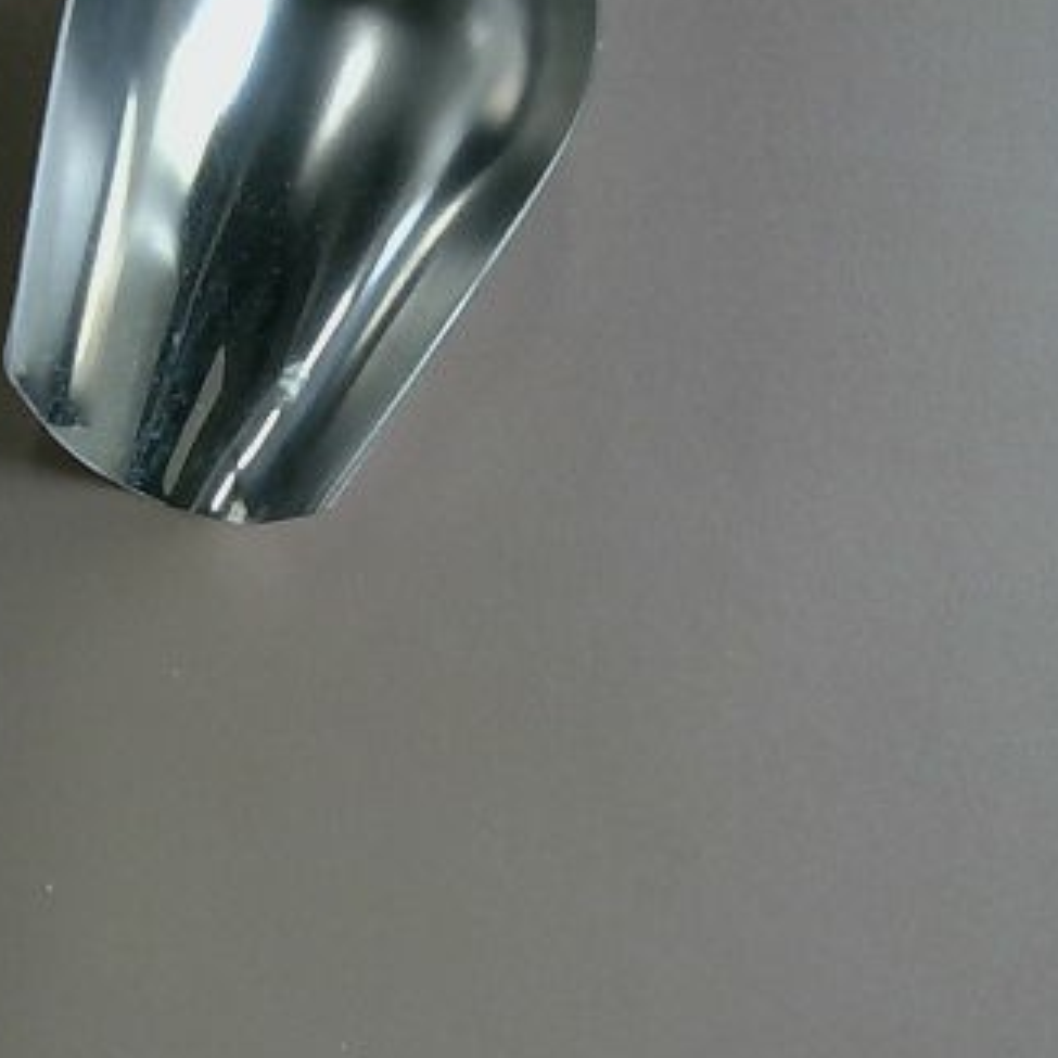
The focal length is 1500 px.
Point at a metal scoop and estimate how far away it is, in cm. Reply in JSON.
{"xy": [307, 131], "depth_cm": 30.0}
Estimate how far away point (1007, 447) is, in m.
0.326
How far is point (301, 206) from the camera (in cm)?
29.9
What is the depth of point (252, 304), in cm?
30.0
